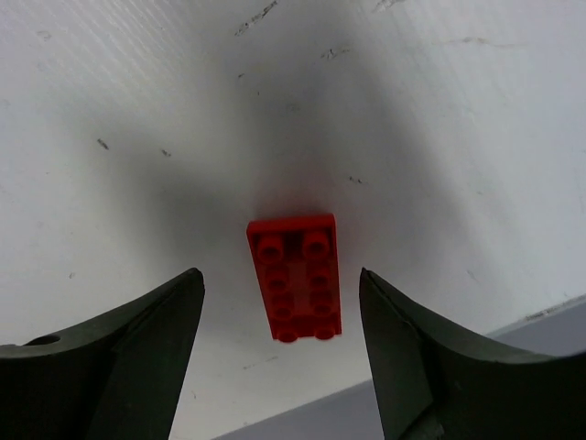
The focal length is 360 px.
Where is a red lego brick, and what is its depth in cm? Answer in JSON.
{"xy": [294, 251], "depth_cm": 13.5}
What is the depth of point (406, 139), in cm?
12.6
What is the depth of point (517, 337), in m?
0.203
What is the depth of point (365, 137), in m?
0.125
